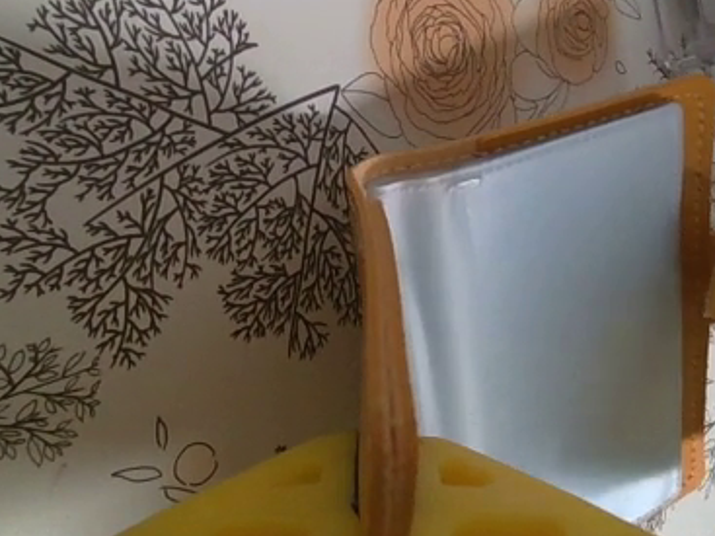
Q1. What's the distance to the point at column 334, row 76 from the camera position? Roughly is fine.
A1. 13 centimetres.

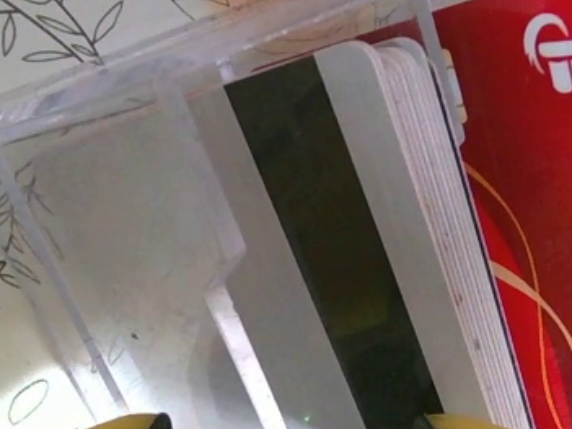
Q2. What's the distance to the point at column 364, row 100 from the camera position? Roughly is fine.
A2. 7 centimetres.

